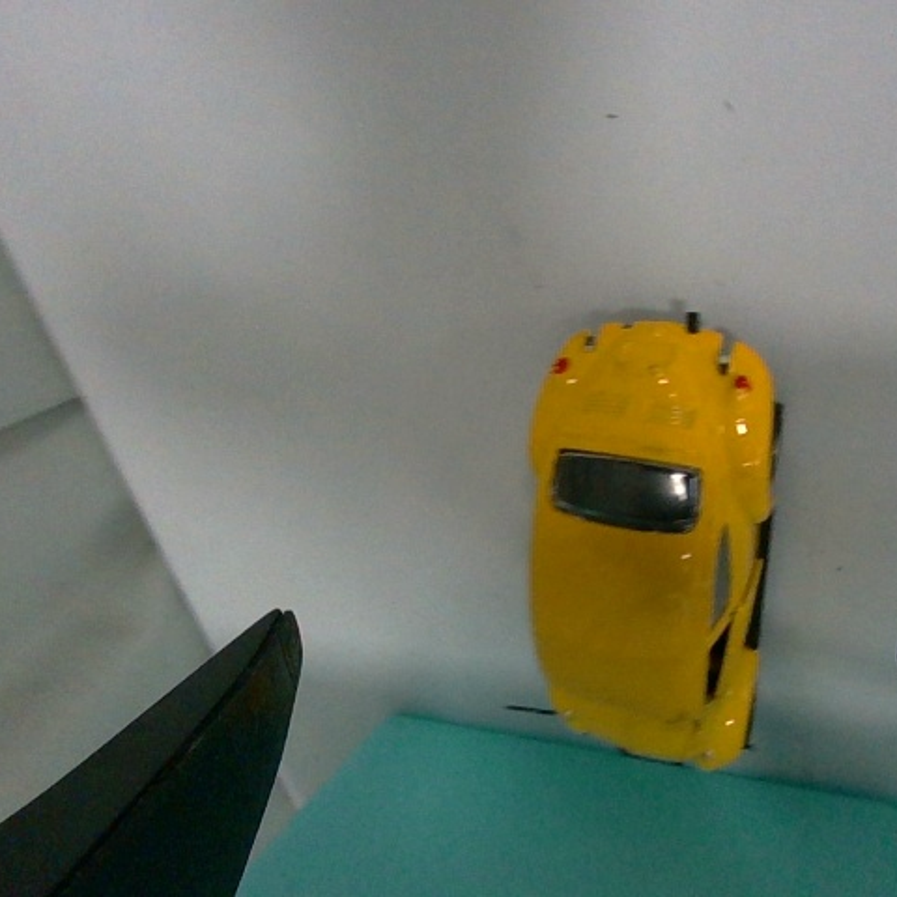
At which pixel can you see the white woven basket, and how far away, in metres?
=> I can't find the white woven basket in this picture.
